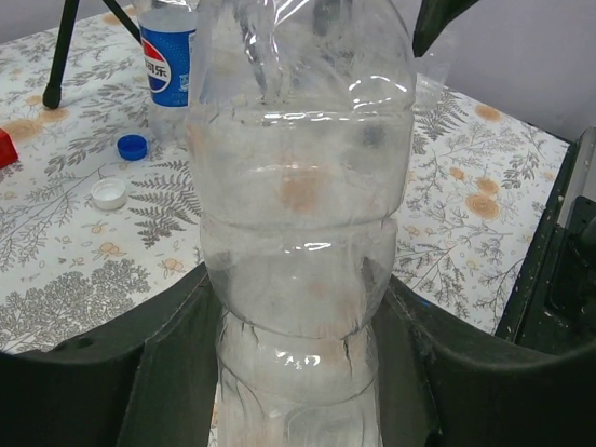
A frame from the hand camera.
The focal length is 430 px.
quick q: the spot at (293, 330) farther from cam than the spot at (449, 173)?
no
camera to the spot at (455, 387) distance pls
roughly 6.2 cm
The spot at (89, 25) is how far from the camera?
roughly 63.4 cm
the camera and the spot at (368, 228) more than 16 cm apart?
no
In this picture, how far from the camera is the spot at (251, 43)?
roughly 9.0 cm
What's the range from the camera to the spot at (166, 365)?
roughly 8.6 cm
